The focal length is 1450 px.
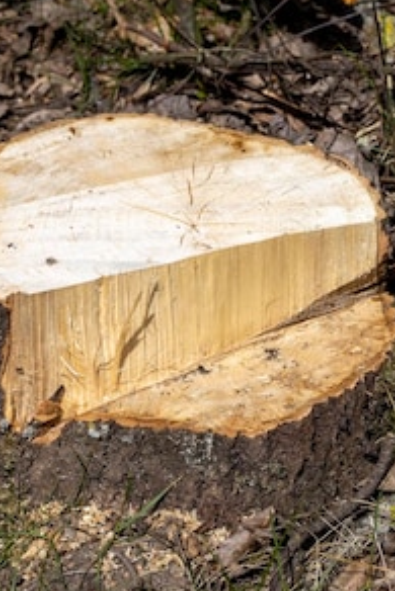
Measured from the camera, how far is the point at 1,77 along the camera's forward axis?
4473 millimetres

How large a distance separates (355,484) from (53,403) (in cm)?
67

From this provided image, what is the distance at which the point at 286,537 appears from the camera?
9.93ft

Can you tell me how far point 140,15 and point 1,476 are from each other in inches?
77.6

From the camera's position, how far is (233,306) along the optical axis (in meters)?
3.14

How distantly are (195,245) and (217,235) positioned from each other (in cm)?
6

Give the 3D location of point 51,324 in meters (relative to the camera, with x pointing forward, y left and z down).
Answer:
(3.07, 0.31, 0.06)

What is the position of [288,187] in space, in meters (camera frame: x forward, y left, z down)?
(3.27, -0.21, -0.25)

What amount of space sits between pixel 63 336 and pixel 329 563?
72 cm

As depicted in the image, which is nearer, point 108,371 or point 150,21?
point 108,371

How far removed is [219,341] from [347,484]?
0.41m

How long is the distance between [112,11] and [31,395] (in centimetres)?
181

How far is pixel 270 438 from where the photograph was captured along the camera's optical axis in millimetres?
2982

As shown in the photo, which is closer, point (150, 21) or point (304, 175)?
point (304, 175)

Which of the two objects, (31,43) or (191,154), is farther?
(31,43)

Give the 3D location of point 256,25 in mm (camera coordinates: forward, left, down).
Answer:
(4308, -177, -812)

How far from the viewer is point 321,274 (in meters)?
3.19

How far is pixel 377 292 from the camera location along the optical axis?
10.8ft

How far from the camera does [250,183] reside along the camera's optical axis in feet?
10.8

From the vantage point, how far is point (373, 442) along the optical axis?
10.4ft

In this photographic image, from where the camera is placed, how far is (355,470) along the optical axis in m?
3.12
